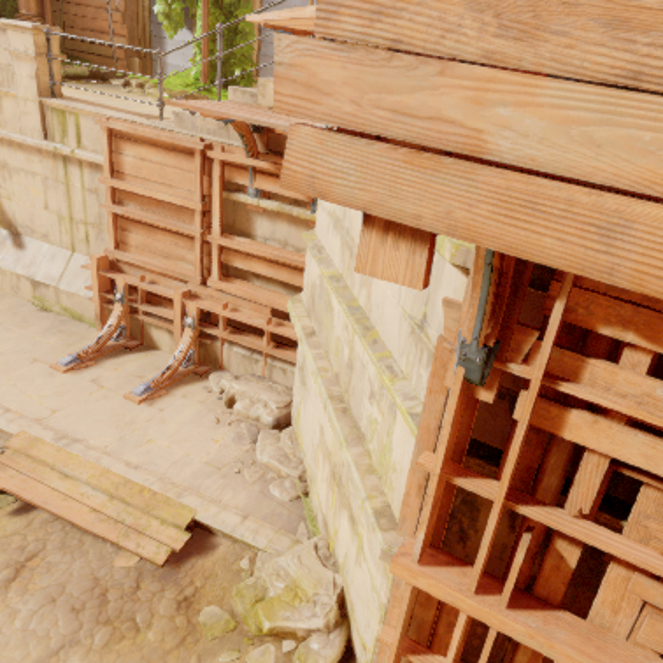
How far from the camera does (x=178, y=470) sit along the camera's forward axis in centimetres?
723

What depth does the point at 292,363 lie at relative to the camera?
8.74 m

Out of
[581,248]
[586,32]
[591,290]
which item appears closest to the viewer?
[586,32]

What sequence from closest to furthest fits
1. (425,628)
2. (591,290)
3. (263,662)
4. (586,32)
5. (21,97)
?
(586,32) → (591,290) → (425,628) → (263,662) → (21,97)

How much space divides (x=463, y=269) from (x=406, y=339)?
1158 mm

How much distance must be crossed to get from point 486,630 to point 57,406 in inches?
261

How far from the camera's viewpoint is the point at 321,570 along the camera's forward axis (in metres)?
5.57

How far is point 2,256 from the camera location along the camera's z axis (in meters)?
11.1

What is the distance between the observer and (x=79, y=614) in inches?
219

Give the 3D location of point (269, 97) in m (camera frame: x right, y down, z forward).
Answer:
(-0.80, -3.18, 7.79)

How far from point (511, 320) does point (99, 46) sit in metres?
15.5

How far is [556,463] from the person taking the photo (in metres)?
2.97

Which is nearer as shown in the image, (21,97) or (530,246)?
(530,246)

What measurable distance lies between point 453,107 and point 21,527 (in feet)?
23.7

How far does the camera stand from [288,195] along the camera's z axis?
7989 mm

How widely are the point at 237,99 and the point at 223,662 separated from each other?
6843 millimetres

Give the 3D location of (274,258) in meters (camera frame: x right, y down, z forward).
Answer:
(-0.78, -1.05, 8.29)

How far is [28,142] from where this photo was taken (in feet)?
32.6

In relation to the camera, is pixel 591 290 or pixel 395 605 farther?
pixel 395 605

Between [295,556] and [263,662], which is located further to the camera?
[295,556]

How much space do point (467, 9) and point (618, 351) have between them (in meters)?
2.20

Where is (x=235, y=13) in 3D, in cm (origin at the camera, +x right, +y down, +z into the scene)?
(-206, -712, 1293)

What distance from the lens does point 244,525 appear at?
6.46m
